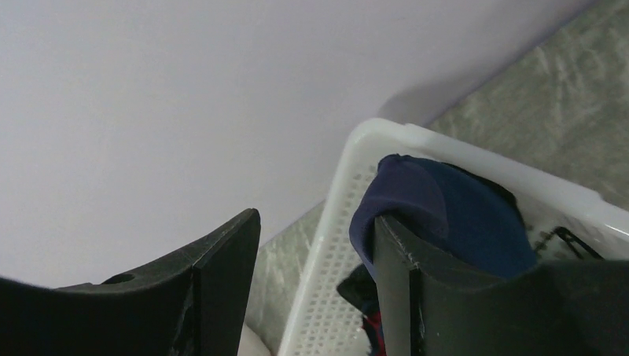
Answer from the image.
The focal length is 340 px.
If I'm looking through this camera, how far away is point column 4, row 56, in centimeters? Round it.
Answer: 20
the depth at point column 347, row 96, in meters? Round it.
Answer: 0.32
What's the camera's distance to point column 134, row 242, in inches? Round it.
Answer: 21
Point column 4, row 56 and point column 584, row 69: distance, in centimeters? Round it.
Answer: 41
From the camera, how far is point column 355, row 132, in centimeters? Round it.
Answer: 32
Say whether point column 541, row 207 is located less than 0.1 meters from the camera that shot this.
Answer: Nope.
